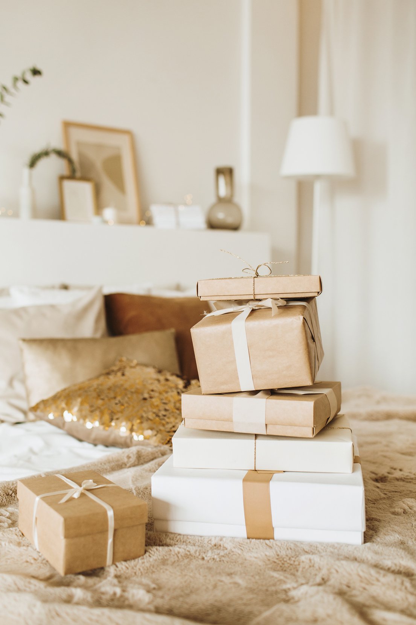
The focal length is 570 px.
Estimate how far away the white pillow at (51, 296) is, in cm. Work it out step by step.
Edges: (9, 291), (92, 291)
True span ≈ 31.0 cm
Span in pixels = 92 - 9 = 83 px
Distance from the camera = focal length * true span / span in pixels = 570 * 31.0 / 83 = 212.9 cm
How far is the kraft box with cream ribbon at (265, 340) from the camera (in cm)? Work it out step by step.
Edges: (192, 345), (322, 345)
True span ≈ 21.3 cm
Span in pixels = 322 - 192 = 130 px
Distance from the camera = focal length * true span / span in pixels = 570 * 21.3 / 130 = 93.4 cm
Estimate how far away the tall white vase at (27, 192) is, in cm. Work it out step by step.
Edges: (26, 166), (26, 219)
True span ≈ 23.0 cm
Span in pixels = 219 - 166 = 53 px
Distance from the camera = focal length * true span / span in pixels = 570 * 23.0 / 53 = 247.4 cm
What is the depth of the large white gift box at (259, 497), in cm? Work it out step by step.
Edges: (151, 494), (365, 504)
True span ≈ 33.1 cm
Span in pixels = sqrt((365 - 151)^2 + (504 - 494)^2) = 214 px
Distance from the camera = focal length * true span / span in pixels = 570 * 33.1 / 214 = 88.2 cm
